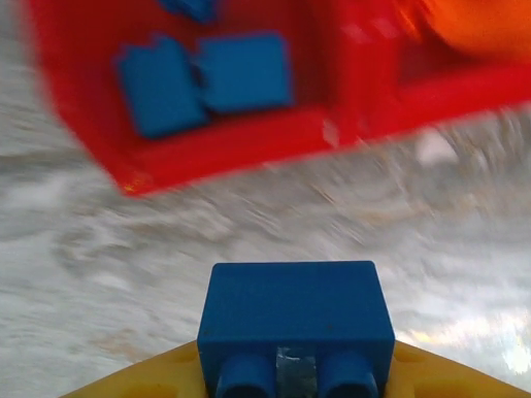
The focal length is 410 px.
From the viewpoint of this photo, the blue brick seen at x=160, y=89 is 19.1cm away.
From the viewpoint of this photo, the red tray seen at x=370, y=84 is 16.4cm away.
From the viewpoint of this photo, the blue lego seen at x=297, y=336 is 6.9cm away.
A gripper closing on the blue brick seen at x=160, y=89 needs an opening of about 3.3cm.
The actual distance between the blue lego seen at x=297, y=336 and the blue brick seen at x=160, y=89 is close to 15.8cm.
